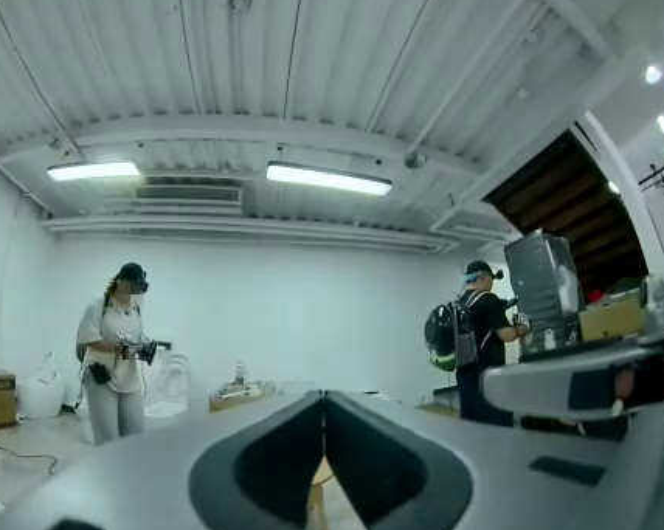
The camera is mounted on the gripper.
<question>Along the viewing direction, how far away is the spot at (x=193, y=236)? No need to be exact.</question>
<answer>Around 291 cm</answer>
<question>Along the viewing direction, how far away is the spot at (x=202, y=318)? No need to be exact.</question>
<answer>Around 264 cm</answer>
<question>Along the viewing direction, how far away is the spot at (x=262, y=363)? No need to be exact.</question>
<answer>Around 263 cm</answer>
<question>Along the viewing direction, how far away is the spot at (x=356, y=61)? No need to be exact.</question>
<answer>Around 138 cm</answer>
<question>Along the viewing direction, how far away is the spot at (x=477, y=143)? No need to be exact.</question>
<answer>Around 205 cm</answer>
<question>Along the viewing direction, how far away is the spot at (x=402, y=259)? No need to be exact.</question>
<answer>Around 364 cm</answer>
